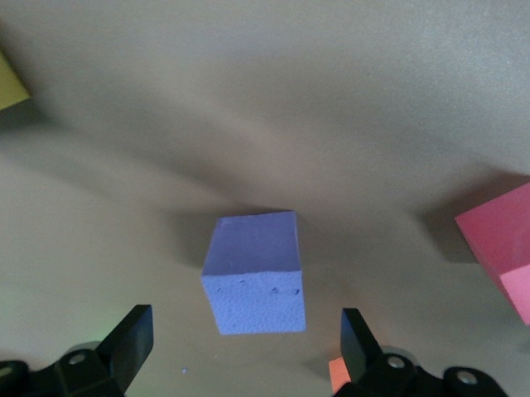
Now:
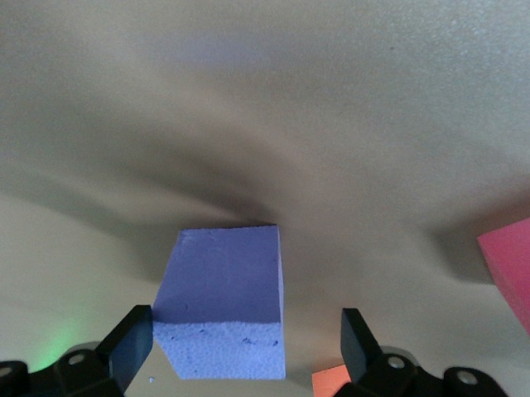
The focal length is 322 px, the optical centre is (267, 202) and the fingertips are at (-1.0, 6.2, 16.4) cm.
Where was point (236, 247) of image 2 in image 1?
[263, 226]
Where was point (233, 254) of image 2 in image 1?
[261, 230]
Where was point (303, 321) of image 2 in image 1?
[317, 307]
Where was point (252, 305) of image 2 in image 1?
[278, 260]
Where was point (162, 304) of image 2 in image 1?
[211, 264]
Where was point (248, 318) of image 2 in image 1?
[276, 268]
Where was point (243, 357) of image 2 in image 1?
[271, 308]
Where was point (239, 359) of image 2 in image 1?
[269, 310]
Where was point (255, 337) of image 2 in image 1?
[281, 285]
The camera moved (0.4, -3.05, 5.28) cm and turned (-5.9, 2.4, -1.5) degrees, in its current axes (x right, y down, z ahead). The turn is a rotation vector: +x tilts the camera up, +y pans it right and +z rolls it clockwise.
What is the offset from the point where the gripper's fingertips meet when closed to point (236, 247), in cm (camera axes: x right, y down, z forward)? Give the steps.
In image 1: (263, 226)
Lens distortion: small
Corrected for the turn = (263, 226) rotated by (5.9, -2.4, 1.5) degrees = (249, 193)
Shift in y = 193 - 247 = -54 px
Pixels from centre = 193 - 202 = -9 px
Depth = (focal length * move down - pixels from centre * move ahead) / shift = (322 * (-3.05) - (-9) * 5.28) / (-54) = (-982.1 - (-47.52)) / (-54) = -934.58 / (-54) = 17.3 cm
Right of the camera = (x - centre x) * depth / focal length = (236 - 267) * 17.3 / 322 = -1.7 cm
Down from the camera = (y - centre y) * depth / focal length = (247 - 202) * 17.3 / 322 = 2.4 cm
Offset = (right, down, depth) - fingertips = (-1.7, 2.4, 17.3) - (-1.0, 6.2, 16.4) = (-0.7, -3.8, 0.9) cm
Would the fingertips close on that exact spot? no
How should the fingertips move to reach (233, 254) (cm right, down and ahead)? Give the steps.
In image 1: (261, 230)
Lens distortion: small
Corrected for the turn = (261, 230) rotated by (5.9, -2.4, 1.5) degrees = (247, 196)
Shift in y = 196 - 254 = -58 px
Pixels from centre = 196 - 202 = -6 px
Depth = (focal length * move down - pixels from centre * move ahead) / shift = (322 * (-3.05) - (-6) * 5.28) / (-58) = (-982.1 - (-31.68)) / (-58) = -950.42 / (-58) = 16.4 cm
Right of the camera = (x - centre x) * depth / focal length = (233 - 267) * 16.4 / 322 = -1.7 cm
Down from the camera = (y - centre y) * depth / focal length = (254 - 202) * 16.4 / 322 = 2.6 cm
Offset = (right, down, depth) - fingertips = (-1.7, 2.6, 16.4) - (-1.0, 6.2, 16.4) = (-0.7, -3.6, 0.0) cm
Would the fingertips close on that exact spot? no
